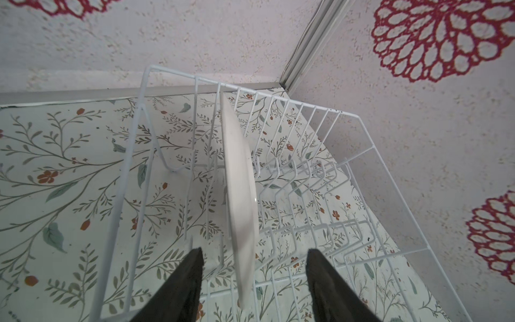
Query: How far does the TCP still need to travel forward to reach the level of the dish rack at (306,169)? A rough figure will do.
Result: Along the tool axis, the dish rack at (306,169) sits beyond the tool tip by 25 centimetres.
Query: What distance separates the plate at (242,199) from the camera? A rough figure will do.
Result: The camera sees the plate at (242,199) at a depth of 10 centimetres.
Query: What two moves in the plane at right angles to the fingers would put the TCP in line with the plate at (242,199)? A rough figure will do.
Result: Relative to where the gripper currently aims, the plate at (242,199) lies 1 centimetre left and 2 centimetres up.
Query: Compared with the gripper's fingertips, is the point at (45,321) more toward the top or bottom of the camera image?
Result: The point at (45,321) is nearer the bottom of the camera image than the gripper's fingertips.
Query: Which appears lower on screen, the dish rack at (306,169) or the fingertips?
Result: The fingertips are lower in the photo.
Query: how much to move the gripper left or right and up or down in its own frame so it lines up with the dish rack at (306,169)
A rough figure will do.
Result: To center the dish rack at (306,169) on the tool axis, the gripper moves 11 centimetres right and 10 centimetres down.
